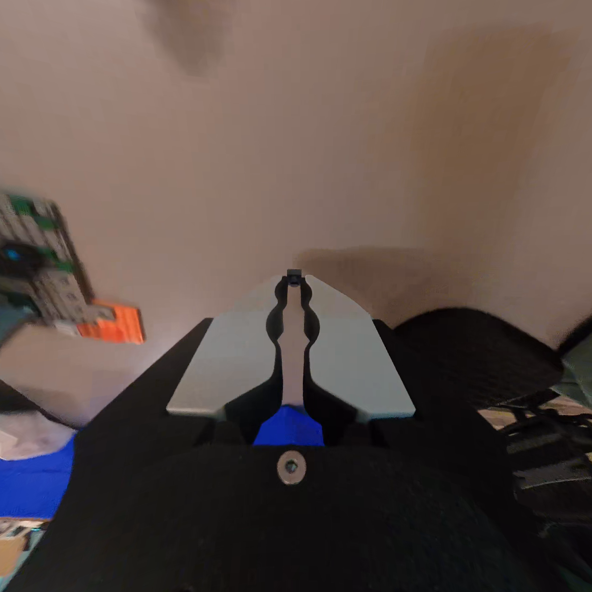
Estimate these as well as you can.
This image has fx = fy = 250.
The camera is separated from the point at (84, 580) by 1.4 in.
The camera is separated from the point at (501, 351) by 7.6 in.
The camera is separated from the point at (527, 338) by 8.0 in.
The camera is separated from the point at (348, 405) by 2.6 in.
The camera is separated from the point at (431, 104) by 4.0 in.
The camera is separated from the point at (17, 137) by 4.4 in.
